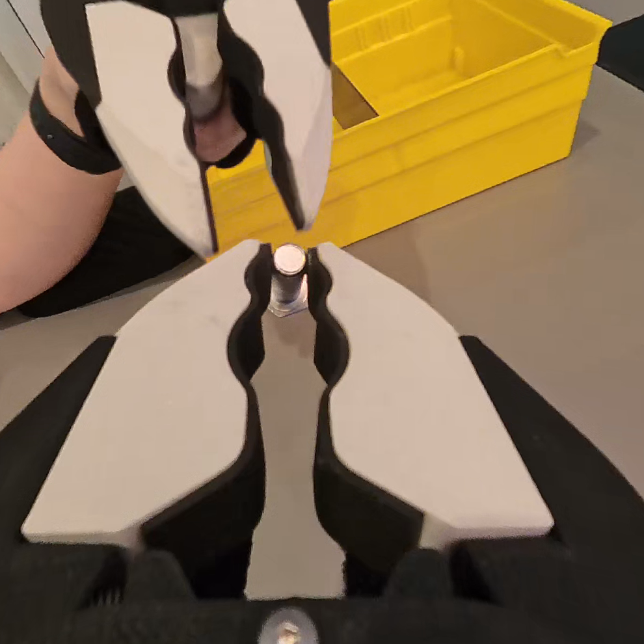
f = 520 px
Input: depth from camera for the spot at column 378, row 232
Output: 15.8 in.
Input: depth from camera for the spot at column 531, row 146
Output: 14.9 in.
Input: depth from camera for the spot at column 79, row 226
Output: 14.3 in.
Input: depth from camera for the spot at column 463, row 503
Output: 2.8 in.
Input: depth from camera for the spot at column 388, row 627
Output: 2.2 in.
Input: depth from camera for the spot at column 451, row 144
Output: 13.8 in.
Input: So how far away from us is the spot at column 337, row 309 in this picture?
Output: 4.1 in.
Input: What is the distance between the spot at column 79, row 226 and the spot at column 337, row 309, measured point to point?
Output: 12.7 in.
